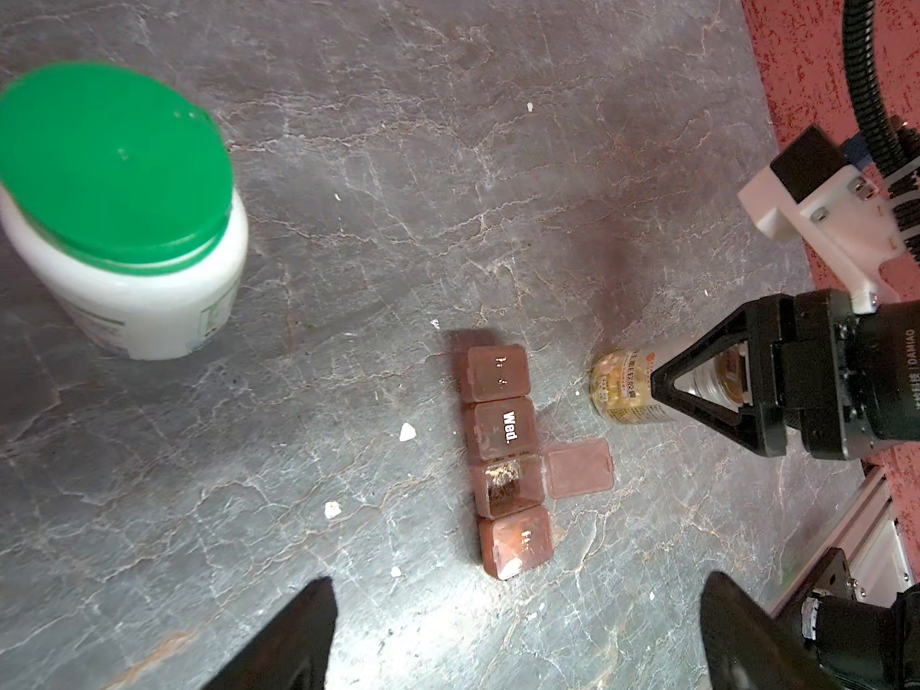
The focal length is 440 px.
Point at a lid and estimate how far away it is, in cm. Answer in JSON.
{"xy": [110, 160], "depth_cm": 9.2}
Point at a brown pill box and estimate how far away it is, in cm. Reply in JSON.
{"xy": [499, 422], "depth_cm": 23.8}
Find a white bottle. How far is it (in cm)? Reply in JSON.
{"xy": [119, 206], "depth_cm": 9.2}
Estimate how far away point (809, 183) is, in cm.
21.2
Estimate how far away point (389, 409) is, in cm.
22.7
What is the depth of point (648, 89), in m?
0.43
